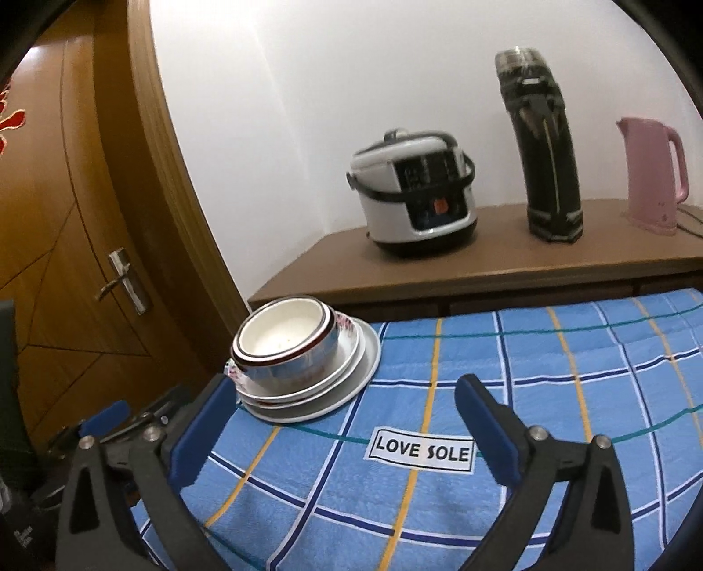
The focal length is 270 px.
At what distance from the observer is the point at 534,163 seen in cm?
30.4

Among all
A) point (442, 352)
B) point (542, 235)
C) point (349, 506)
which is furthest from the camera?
point (542, 235)

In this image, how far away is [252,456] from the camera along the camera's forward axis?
0.791 ft

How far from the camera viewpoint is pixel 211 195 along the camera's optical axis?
443 millimetres

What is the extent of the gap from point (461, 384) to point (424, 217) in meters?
0.342

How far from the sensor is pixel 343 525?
156 mm

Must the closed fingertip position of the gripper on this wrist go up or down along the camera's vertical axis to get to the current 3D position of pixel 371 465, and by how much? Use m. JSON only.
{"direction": "down", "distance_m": 0.107}

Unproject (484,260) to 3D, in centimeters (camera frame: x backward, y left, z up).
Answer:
(-36.5, -21.4, 6.1)

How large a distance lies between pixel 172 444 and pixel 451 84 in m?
0.798

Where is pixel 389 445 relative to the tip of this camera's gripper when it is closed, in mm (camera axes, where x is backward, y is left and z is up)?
(-85, -40, -93)

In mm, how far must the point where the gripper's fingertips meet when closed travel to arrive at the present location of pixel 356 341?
178

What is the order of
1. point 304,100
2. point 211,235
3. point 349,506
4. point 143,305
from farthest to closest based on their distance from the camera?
1. point 304,100
2. point 143,305
3. point 211,235
4. point 349,506

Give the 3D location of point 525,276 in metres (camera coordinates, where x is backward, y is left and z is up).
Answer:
(-0.305, -0.248, 0.033)

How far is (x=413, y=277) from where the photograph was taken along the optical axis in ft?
1.274

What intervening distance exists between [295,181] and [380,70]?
1.325 feet

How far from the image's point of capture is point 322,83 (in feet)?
1.907

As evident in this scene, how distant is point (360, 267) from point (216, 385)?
1.350 feet

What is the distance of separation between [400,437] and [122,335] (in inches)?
22.55

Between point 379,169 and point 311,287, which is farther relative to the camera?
point 311,287

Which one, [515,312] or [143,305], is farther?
[143,305]

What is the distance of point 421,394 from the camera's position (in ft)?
0.838

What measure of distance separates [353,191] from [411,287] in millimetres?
468

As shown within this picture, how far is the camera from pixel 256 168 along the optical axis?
0.558 meters

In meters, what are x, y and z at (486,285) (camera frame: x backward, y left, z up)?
(-0.334, -0.197, 0.020)

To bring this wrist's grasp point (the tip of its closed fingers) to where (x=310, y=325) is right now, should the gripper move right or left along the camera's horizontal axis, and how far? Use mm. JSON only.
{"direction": "left", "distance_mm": 38}

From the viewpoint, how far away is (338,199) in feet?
2.509
